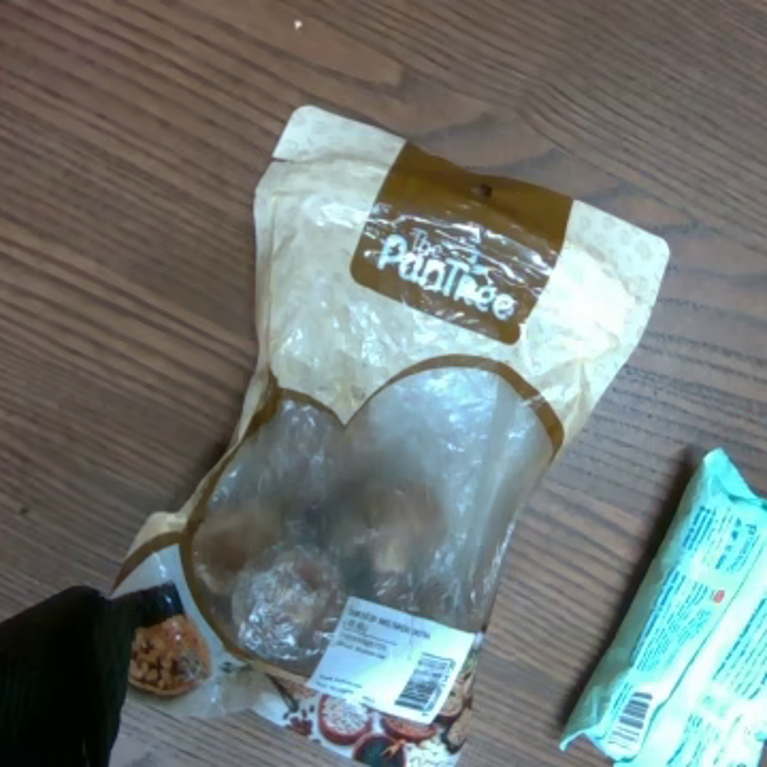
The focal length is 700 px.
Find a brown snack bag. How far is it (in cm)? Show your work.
Position in the image: (459, 288)
Endpoints: (283, 725), (481, 176)
Size in pixels = sqrt((481 - 283)**2 + (725 - 176)**2) = 584 px
Physical size ~ 21.1 cm
Distance from the camera = focal length * physical size / size in pixels = 700 * 21.1 / 584 = 25.3 cm
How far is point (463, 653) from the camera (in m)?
0.243
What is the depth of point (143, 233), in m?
0.264
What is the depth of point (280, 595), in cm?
22.6
